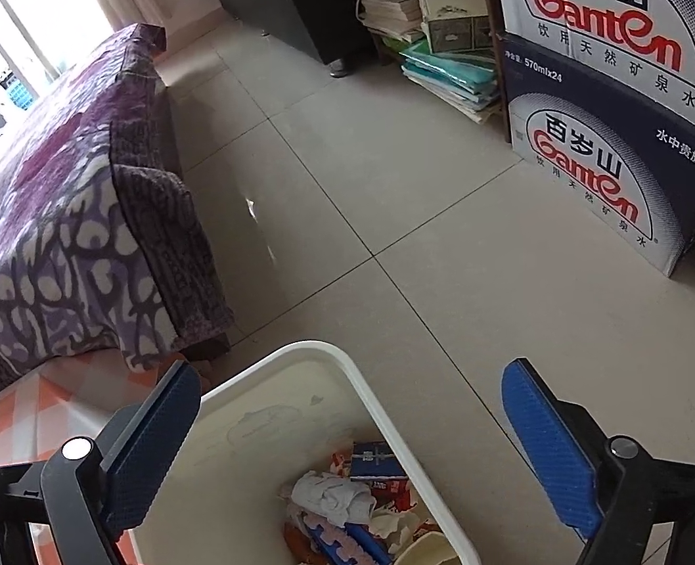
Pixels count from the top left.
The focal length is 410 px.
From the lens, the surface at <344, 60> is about 97 cm away.
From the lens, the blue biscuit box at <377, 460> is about 39 cm away.
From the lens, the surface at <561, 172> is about 56 cm away.
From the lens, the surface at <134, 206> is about 42 cm away.
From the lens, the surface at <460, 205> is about 64 cm away.
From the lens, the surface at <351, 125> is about 86 cm away.
